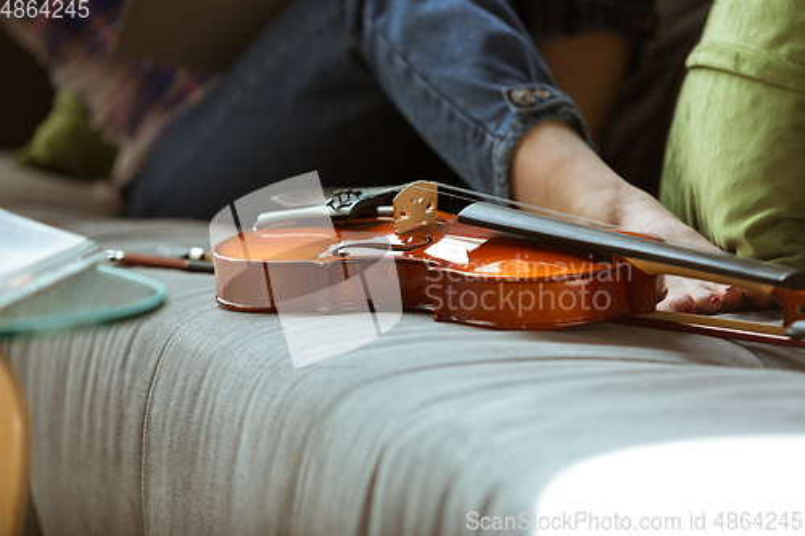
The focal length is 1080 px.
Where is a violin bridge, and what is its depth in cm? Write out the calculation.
Location: (416, 206)
Edge pixels: (398, 234), (432, 182)
Apparent size = sqrt((432 - 398)^2 + (234 - 182)^2) = 62 px
Actual size: about 3.2 cm
Depth = focal length * actual size / apparent size = 1080 * 3.2 / 62 = 55.7 cm
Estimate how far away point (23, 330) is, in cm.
45.4
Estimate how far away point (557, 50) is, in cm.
76.5
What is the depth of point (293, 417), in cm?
46.1
